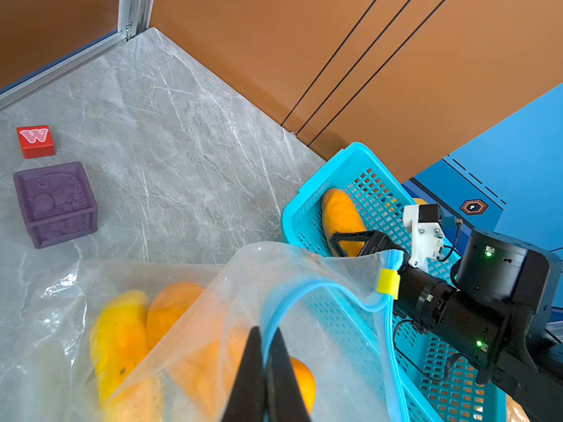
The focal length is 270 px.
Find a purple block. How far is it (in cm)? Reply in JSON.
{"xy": [57, 201], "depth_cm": 25.4}
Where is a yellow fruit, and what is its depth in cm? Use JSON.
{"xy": [338, 209], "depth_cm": 43.5}
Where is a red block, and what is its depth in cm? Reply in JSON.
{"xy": [35, 138], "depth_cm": 30.3}
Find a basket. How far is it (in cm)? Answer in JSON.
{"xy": [452, 405], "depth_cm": 35.7}
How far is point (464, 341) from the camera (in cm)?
27.9
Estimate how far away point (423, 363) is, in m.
0.43
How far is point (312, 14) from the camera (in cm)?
43.0
